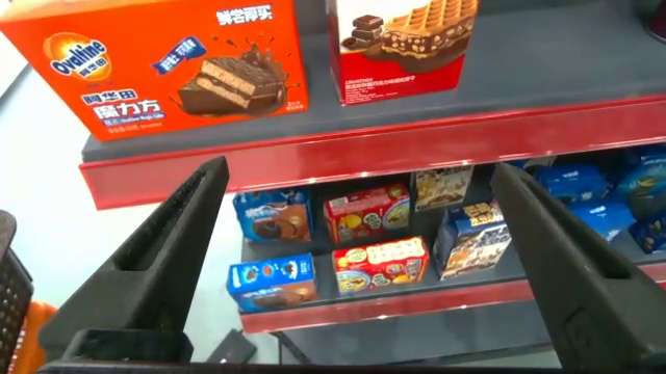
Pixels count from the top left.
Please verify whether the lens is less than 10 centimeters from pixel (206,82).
Nope.
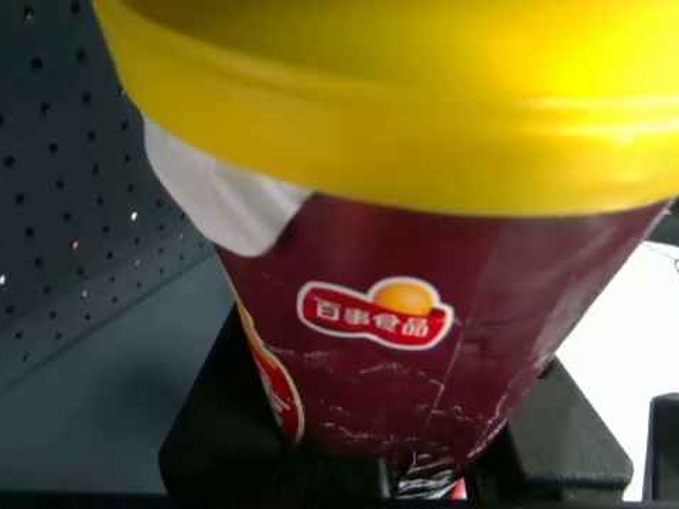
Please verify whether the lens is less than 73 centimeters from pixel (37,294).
Yep.
